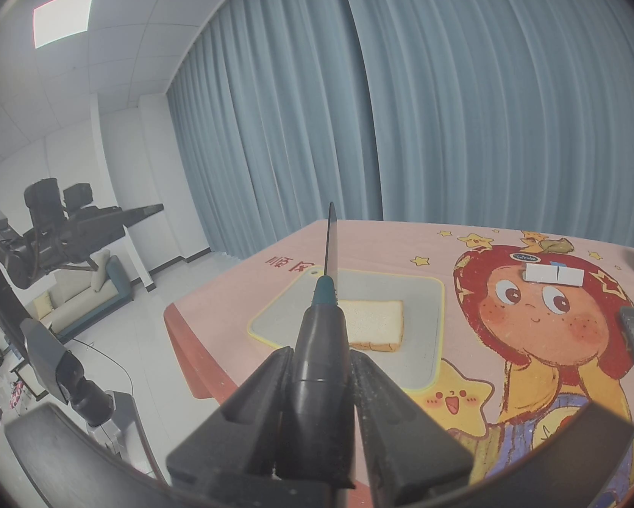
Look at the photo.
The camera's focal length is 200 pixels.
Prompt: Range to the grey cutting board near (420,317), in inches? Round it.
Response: 9

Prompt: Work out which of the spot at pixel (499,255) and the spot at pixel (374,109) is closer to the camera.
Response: spot at pixel (499,255)

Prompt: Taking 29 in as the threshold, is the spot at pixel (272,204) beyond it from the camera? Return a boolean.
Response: true

